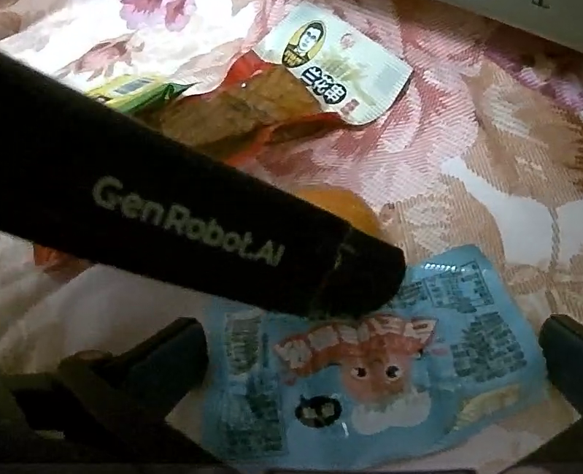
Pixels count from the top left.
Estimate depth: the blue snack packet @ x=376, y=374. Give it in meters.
Roughly 0.134 meters from the viewpoint.
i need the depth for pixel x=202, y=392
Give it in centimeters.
Its depth is about 14.0 centimeters.
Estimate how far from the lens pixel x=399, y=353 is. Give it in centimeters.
I'd say 13.6 centimeters.
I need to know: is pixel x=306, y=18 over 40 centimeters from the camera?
No
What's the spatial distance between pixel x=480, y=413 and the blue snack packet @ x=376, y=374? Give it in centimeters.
That's roughly 2.9 centimeters.
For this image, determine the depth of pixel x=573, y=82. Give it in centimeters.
15.2 centimeters, roughly.
